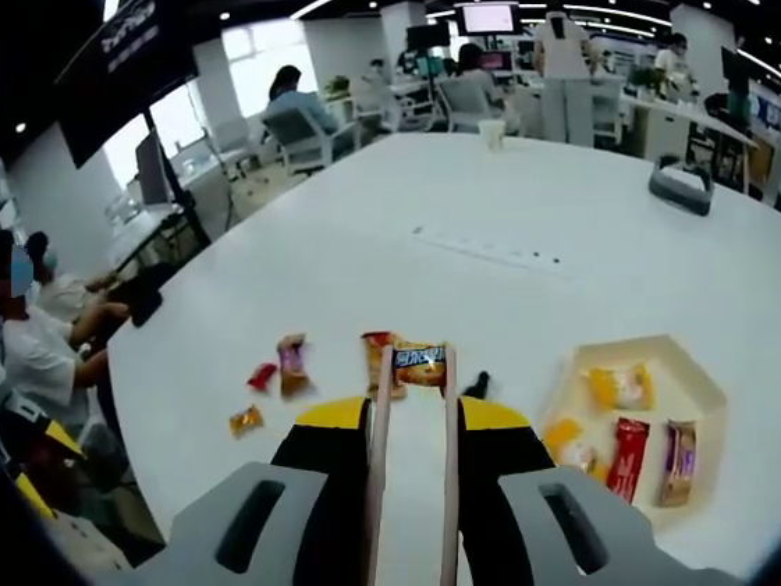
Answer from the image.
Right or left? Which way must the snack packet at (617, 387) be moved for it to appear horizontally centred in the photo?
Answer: left
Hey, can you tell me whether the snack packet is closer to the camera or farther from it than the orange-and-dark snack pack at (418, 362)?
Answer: farther
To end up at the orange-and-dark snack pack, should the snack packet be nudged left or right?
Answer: left
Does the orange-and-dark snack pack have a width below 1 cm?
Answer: No
